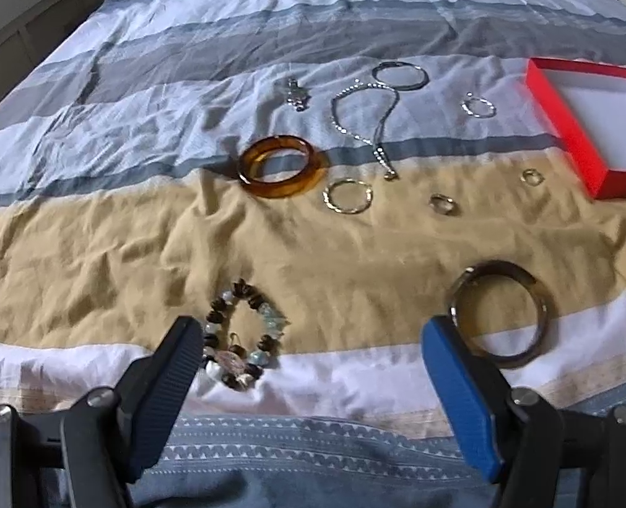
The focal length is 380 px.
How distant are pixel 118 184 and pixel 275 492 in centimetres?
32.5

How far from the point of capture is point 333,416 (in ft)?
0.71

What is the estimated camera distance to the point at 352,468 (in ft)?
0.61

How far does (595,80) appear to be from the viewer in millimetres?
372

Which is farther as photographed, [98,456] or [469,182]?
[469,182]

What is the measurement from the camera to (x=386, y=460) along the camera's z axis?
0.628 ft

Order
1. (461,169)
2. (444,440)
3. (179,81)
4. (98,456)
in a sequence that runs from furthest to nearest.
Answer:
(179,81) > (461,169) > (444,440) > (98,456)

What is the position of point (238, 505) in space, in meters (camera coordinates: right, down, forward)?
(-0.038, 0.130, 0.162)

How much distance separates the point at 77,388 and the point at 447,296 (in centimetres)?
27.5

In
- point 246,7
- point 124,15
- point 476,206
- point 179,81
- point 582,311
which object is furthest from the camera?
point 124,15

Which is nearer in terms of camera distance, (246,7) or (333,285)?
(333,285)

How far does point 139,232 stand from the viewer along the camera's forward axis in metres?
0.32

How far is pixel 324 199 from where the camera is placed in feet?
1.04

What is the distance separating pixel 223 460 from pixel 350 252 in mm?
166

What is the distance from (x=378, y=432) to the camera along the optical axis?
202mm

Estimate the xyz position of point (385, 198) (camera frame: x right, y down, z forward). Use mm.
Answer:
(60, -45, 307)

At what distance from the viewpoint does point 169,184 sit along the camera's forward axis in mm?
343

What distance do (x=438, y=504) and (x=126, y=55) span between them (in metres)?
0.77

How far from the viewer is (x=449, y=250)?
265 mm

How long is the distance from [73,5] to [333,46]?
185.8cm

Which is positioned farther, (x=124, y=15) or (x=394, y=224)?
(x=124, y=15)

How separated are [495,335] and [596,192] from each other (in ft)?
0.59

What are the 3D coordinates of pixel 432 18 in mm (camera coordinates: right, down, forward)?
(206, -397, 534)
